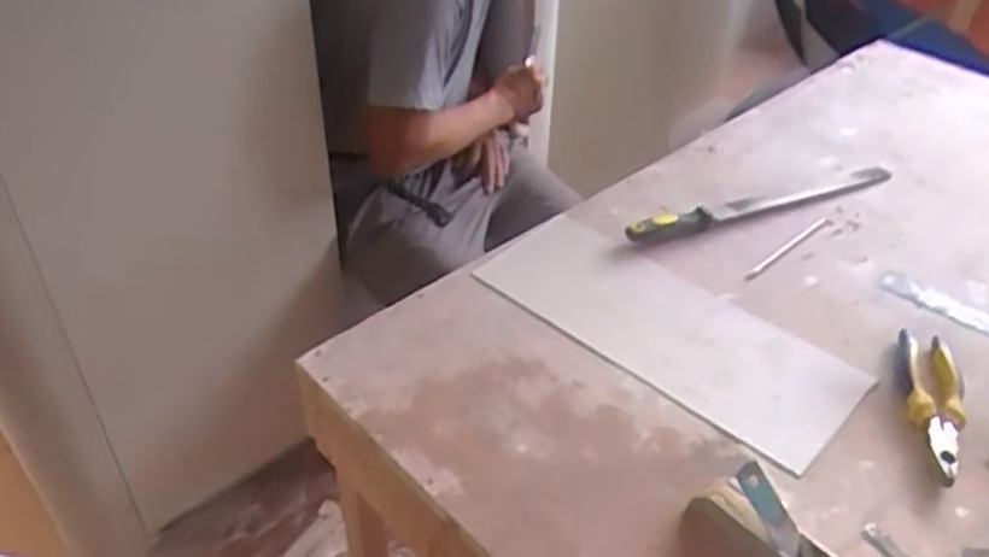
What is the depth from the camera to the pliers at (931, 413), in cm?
83.2
